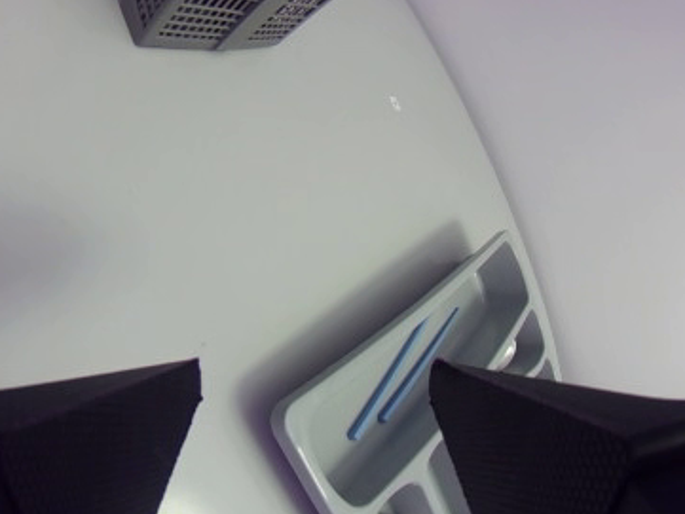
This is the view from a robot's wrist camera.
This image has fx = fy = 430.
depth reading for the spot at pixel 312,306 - 11 inches
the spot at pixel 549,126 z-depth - 25 inches
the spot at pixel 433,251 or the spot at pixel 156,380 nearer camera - The spot at pixel 156,380
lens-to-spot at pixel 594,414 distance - 2 inches
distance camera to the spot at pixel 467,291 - 18 inches
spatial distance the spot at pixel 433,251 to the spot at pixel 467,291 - 3 inches
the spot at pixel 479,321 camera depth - 18 inches
